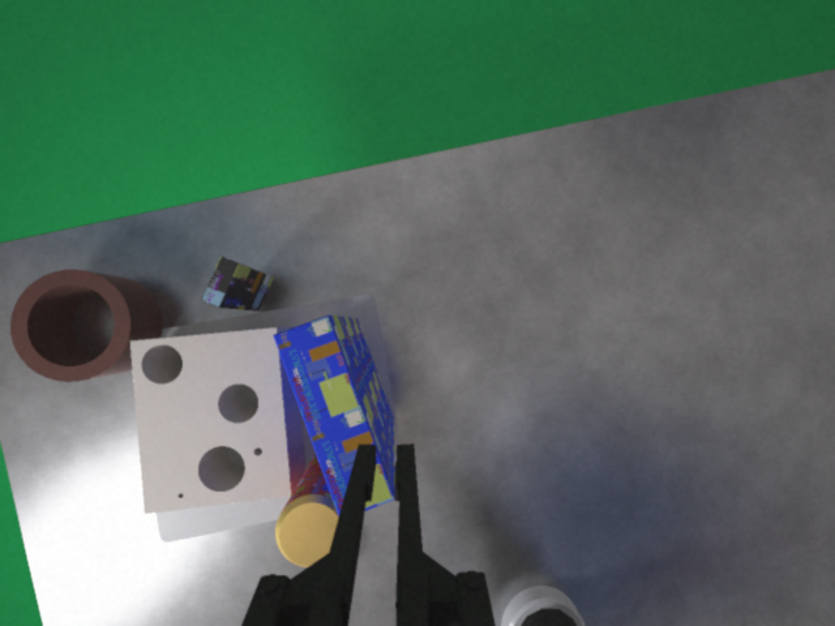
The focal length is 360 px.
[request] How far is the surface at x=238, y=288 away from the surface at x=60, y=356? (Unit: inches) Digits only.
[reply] 7.7
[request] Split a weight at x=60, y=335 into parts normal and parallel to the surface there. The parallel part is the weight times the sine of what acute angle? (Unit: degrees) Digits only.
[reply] 90
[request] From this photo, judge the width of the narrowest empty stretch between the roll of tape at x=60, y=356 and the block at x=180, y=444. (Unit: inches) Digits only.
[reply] 0.3
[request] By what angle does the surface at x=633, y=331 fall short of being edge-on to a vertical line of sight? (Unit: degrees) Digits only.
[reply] 90
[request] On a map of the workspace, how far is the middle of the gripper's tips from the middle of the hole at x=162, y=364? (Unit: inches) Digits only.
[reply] 8.2
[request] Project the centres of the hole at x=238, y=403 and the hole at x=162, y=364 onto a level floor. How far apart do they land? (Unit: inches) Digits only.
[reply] 3.0
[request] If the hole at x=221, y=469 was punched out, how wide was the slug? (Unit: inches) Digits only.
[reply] 1.6
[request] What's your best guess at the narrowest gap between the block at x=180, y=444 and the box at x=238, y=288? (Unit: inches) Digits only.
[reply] 0.8
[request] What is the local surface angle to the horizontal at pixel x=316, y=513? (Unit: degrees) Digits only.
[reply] 0
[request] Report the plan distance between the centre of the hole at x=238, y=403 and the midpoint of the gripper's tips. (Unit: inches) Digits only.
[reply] 5.5
